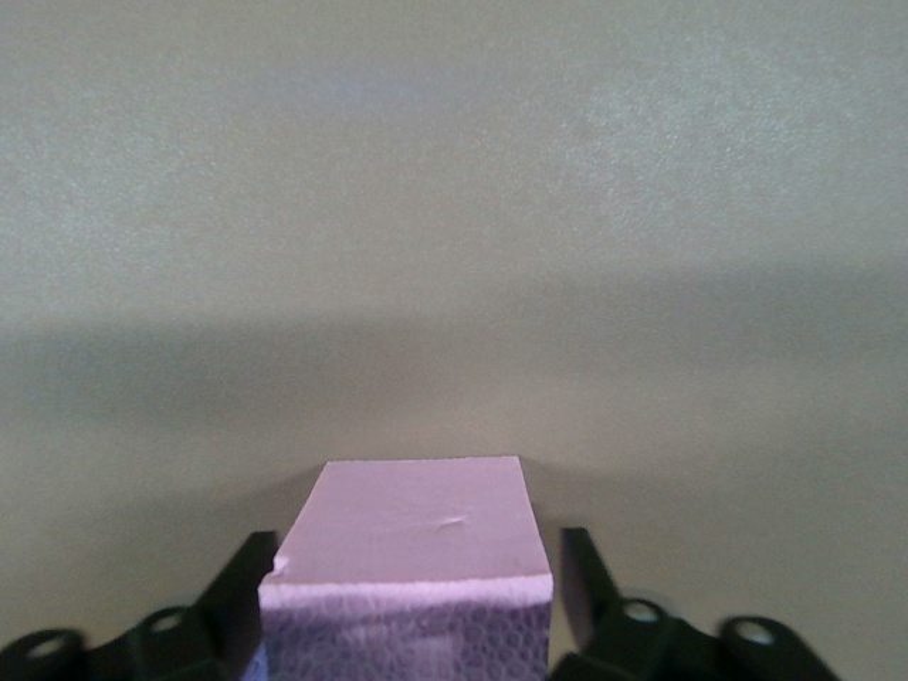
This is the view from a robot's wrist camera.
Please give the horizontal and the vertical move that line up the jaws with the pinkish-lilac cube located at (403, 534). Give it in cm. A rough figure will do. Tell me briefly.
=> Approximately 0 cm left and 2 cm up.
